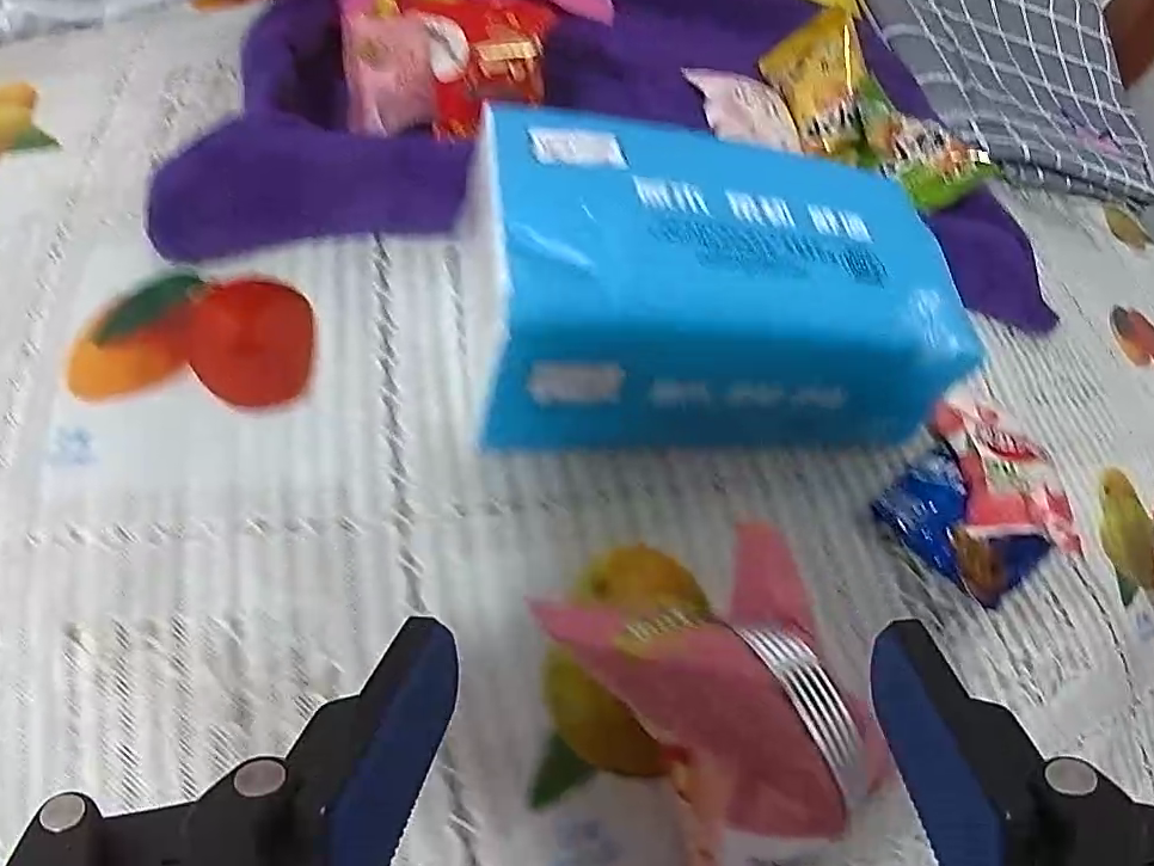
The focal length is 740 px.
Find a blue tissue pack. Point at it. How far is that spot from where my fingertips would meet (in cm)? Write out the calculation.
Where the fingertips would meet: at (659, 632), depth ≈ 13.1 cm
Blue tissue pack: at (712, 282), depth ≈ 18.5 cm
Forward = object depth − fingertip depth = 18.5 − 13.1 = 5.4 cm
Right of the fingertips ≈ 1.3 cm
Down from the fingertips ≈ -7.5 cm
Distance = √(forward² + right² + down²) = √(5.4² + 1.3² + (-7.5)²) = 9.3 cm
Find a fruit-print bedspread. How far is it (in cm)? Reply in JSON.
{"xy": [78, 569], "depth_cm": 14.3}
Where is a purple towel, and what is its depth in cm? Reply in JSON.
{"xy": [294, 172], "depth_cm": 19.7}
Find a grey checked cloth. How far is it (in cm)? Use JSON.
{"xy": [999, 41], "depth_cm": 46.4}
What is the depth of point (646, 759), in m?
0.170
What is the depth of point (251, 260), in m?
0.208
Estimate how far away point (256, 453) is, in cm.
17.8
